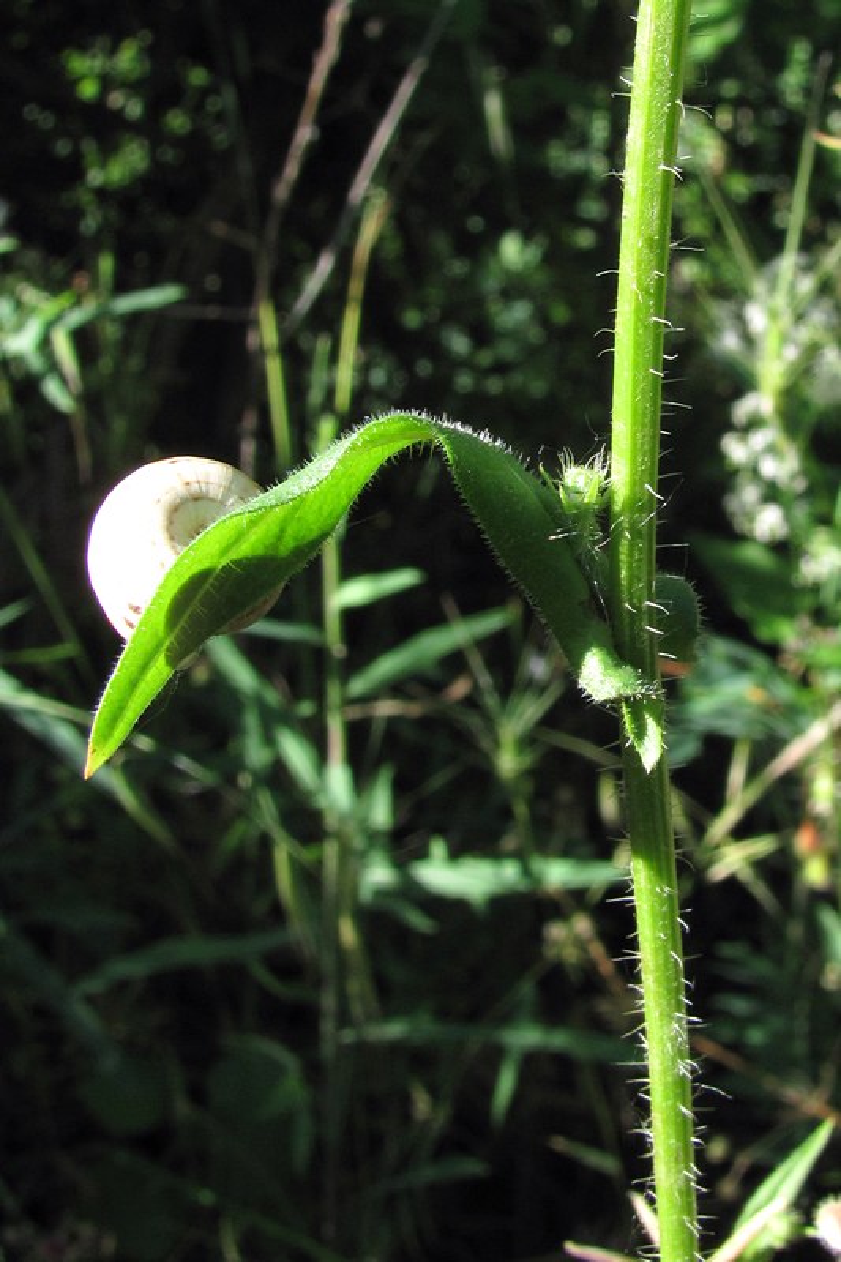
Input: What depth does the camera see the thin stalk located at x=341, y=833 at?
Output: about 27.4 cm
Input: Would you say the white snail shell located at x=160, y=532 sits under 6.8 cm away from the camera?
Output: no
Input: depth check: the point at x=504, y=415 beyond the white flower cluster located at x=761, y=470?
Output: yes
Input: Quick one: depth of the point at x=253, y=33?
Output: about 33.3 cm
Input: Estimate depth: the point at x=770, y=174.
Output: about 36.7 cm
